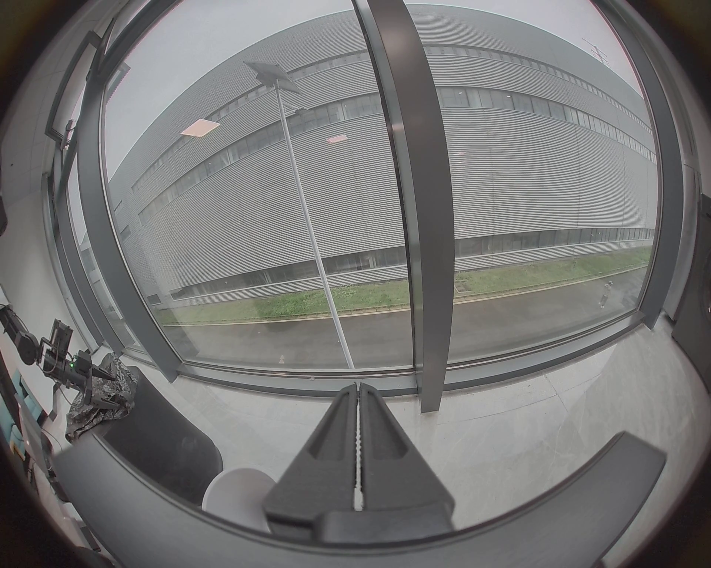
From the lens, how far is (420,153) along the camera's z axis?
0.857 feet

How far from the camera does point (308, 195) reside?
1.540ft

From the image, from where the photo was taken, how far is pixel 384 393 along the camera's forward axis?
2.128 ft

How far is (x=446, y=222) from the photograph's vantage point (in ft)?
0.99

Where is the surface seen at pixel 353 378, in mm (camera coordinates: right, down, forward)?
(-9, 373, 722)

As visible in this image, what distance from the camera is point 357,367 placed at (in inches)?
28.79

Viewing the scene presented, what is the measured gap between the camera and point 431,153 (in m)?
0.26

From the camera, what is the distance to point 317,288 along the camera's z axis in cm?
59.4

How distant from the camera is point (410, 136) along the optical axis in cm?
25.2

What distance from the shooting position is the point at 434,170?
270 millimetres
